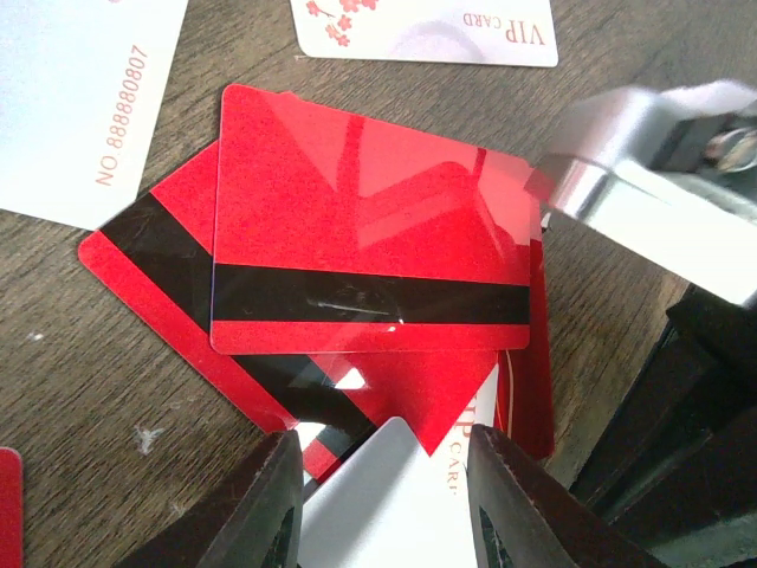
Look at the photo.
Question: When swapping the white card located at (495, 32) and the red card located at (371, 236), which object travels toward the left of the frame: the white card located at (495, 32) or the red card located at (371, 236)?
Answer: the white card

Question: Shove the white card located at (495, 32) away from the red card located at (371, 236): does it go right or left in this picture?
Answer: right

